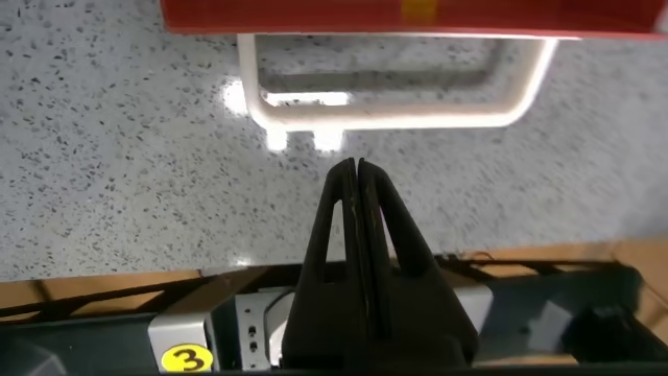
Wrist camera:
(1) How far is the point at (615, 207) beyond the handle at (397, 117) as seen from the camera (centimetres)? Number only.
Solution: 11.6
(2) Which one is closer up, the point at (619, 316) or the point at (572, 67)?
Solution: point at (572, 67)
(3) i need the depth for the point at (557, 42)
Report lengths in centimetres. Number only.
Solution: 20.0
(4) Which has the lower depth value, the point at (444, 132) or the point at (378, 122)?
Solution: point at (378, 122)
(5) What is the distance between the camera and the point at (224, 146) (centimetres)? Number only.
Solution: 20.3
